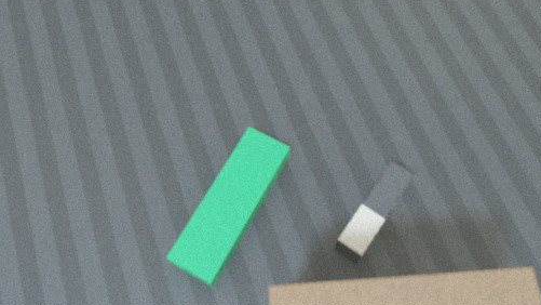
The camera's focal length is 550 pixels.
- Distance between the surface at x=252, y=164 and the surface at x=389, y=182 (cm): 8
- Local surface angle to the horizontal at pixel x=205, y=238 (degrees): 0
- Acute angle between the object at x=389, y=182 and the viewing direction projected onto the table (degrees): 38
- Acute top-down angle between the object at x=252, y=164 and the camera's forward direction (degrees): 31
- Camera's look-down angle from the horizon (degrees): 67
